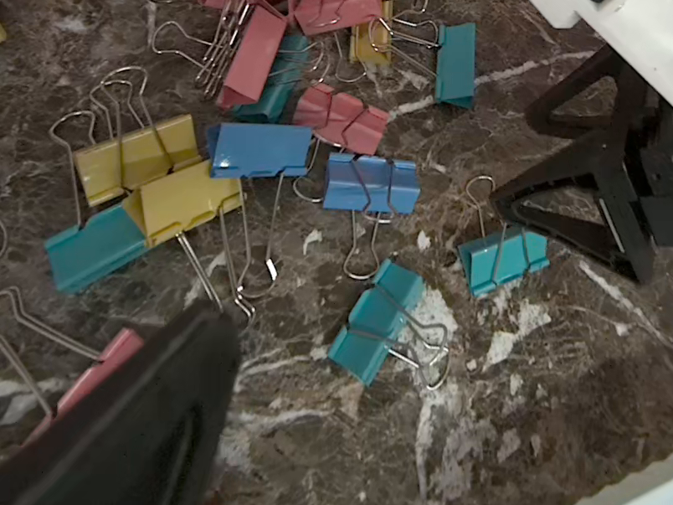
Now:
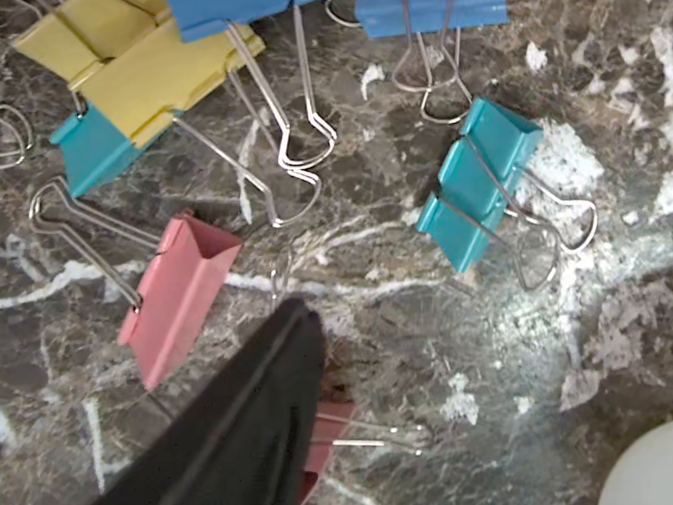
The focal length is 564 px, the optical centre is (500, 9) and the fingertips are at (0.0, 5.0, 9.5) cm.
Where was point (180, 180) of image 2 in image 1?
[131, 303]
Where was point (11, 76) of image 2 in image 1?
[8, 194]
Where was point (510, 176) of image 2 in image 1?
[403, 315]
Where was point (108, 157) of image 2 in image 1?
[106, 258]
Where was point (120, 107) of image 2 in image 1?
[151, 212]
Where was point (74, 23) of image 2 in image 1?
[123, 153]
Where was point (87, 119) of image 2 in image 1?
[88, 229]
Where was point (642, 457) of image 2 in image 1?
out of view
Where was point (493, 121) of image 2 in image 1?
[397, 273]
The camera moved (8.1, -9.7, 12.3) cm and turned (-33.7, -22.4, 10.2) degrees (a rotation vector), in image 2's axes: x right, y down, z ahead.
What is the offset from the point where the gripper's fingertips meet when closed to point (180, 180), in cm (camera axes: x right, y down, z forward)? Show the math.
Match in image 1: (131, 303)
Lens distortion: small
Without the rotation = (131, 303) rotated by (33.7, 22.4, -10.2) degrees = (436, -39)
Shift in x = 436 - 180 = 256 px
Pixels from centre = 436 - 500 = -64 px
Depth = (focal length · move right - pixels from centre · move ahead) / shift = (564 · 8.1 - (-64) · 12.3) / 256 = (4568.4 - (-787.2)) / 256 = 5355.6 / 256 = 20.9 cm
Right of the camera ≈ -11.9 cm
Down from the camera ≈ 5.9 cm
From the fingertips = (right, down, depth) - fingertips = (-11.9, 5.9, 20.9) - (0.0, 5.0, 9.5) = (-11.9, 0.9, 11.4) cm
Between the fingers? no
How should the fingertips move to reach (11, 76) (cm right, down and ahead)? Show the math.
Match in image 1: (8, 194)
Lens distortion: small
Without the rotation = (8, 194) rotated by (33.7, 22.4, -10.2) degrees = (325, -104)
Shift in x = 325 - 11 = 314 px
Pixels from centre = 325 - 500 = -175 px
Depth = (focal length · move right - pixels from centre · move ahead) / shift = (564 · 8.1 - (-175) · 12.3) / 314 = (4568.4 - (-2152.5)) / 314 = 6720.9 / 314 = 21.4 cm
Right of the camera = (x - centre x) · depth / focal length = (11 - 500) · 21.4 / 564 = -18.6 cm
Down from the camera = (y - centre y) · depth / focal length = (76 - 9) · 21.4 / 564 = 2.5 cm
From the fingertips = (right, down, depth) - fingertips = (-18.6, 2.5, 21.4) - (0.0, 5.0, 9.5) = (-18.6, -2.5, 11.9) cm
Between the fingers? no
